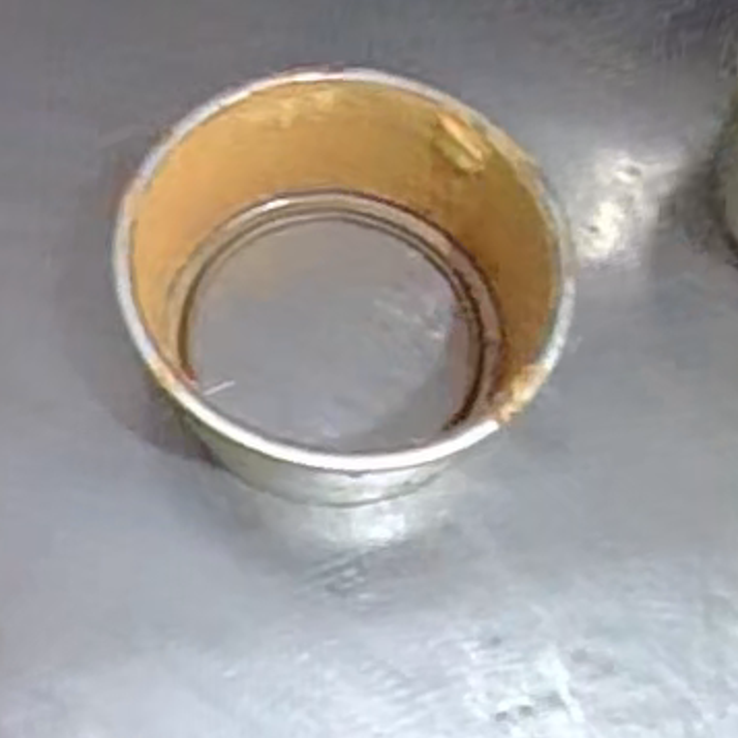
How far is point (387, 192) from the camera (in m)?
0.430
